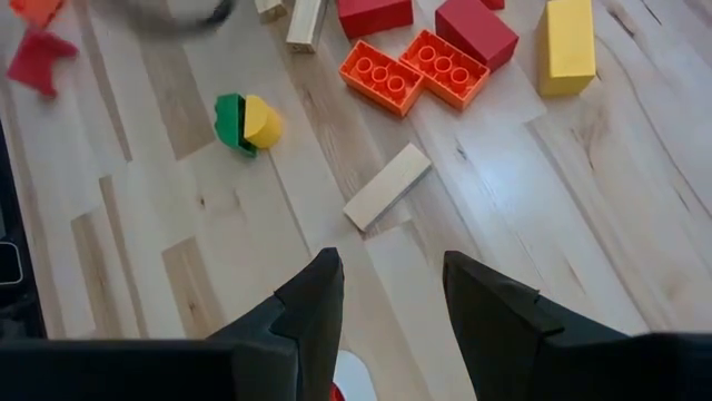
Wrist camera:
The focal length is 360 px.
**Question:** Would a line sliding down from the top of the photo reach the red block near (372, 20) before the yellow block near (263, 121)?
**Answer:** yes

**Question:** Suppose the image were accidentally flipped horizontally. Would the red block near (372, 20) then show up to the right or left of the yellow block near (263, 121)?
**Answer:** left

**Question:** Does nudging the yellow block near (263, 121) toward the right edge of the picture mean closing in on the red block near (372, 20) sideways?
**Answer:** yes

